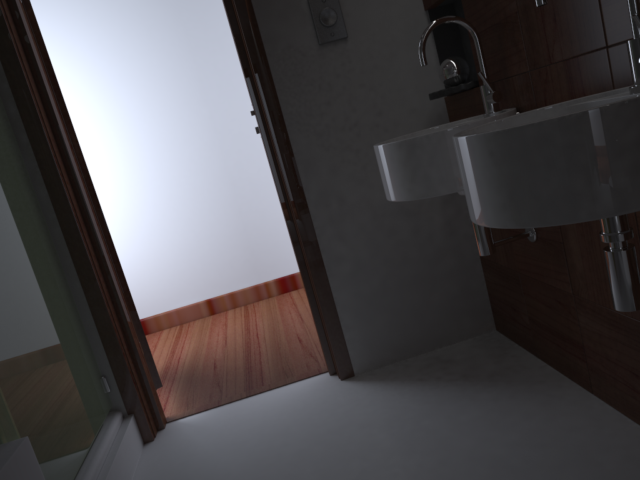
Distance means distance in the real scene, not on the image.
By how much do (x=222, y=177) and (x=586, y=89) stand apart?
8.58 ft

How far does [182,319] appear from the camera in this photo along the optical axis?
363 cm

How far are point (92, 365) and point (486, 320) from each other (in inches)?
59.6

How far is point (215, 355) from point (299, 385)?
760mm

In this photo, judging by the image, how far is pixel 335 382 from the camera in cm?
219

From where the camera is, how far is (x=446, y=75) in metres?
1.88

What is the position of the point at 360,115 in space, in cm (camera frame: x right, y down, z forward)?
(15, -46, 205)

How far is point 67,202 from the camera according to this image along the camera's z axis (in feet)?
6.39

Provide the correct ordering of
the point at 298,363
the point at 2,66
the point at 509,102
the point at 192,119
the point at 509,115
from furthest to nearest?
the point at 192,119 > the point at 298,363 > the point at 2,66 > the point at 509,102 > the point at 509,115

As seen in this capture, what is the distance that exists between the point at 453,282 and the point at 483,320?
210 mm

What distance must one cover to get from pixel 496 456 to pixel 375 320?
78cm

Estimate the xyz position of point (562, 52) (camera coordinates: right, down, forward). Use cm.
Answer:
(57, -44, 131)

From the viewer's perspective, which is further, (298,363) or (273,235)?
(273,235)

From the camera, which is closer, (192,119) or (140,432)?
(140,432)

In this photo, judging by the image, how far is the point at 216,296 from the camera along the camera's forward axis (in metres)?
3.67

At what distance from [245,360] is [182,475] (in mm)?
889

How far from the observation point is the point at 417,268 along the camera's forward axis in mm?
2167

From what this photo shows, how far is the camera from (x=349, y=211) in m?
2.10

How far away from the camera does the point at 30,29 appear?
1.98 meters

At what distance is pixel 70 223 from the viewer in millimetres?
1958

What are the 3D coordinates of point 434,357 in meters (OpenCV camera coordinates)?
(0.45, 0.46, 2.17)

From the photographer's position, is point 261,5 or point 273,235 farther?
point 273,235

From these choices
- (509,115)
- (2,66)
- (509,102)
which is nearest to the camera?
(509,115)
